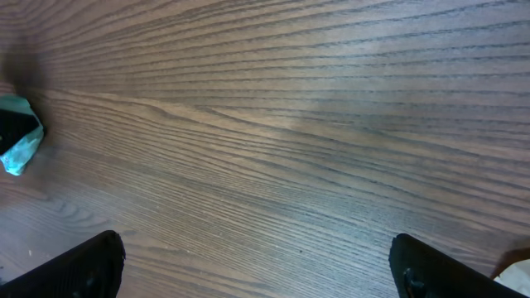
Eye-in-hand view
Q1. Is the teal wipes pack at 19,154 less than 71 centimetres away from the gripper tips or not? (Y/N)
A1. Y

